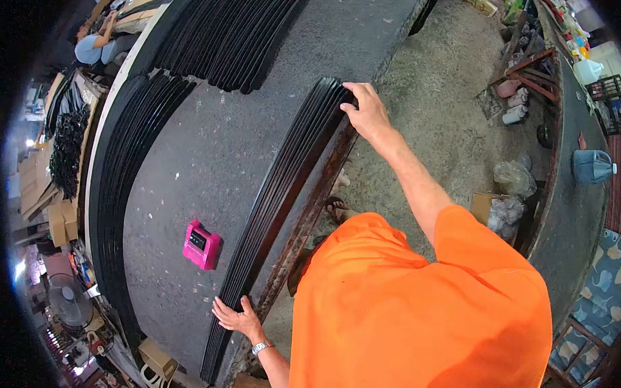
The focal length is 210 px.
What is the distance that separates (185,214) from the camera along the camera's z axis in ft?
1.739

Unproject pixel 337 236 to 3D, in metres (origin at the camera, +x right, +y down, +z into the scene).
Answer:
(0.067, 0.107, 0.526)

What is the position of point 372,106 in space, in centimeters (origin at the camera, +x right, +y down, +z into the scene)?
(11.4, -16.6, 36.0)

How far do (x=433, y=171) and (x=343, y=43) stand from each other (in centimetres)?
106.6

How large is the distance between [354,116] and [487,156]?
1.384 metres

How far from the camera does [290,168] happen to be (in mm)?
453

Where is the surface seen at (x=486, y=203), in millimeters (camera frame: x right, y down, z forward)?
(1099, 54, 981)

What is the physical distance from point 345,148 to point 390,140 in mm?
134

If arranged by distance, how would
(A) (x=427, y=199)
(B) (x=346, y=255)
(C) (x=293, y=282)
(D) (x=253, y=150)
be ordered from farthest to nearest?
(C) (x=293, y=282) > (D) (x=253, y=150) > (B) (x=346, y=255) > (A) (x=427, y=199)

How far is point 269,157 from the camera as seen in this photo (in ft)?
1.566

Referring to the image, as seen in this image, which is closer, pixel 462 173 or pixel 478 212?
pixel 478 212

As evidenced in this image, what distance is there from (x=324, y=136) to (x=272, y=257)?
311 millimetres

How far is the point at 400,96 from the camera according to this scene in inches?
46.08

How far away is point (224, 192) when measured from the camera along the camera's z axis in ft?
1.660

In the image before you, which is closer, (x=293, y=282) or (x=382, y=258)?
(x=382, y=258)

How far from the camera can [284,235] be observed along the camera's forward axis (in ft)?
1.607

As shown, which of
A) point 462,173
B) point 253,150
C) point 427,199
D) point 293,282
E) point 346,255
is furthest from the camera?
point 462,173

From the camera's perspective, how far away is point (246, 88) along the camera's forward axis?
1.556ft

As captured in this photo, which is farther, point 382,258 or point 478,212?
point 478,212

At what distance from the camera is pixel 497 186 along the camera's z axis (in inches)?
42.73

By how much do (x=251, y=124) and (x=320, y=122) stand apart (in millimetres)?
174

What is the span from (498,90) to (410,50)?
0.817 metres

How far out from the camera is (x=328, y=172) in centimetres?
47.8
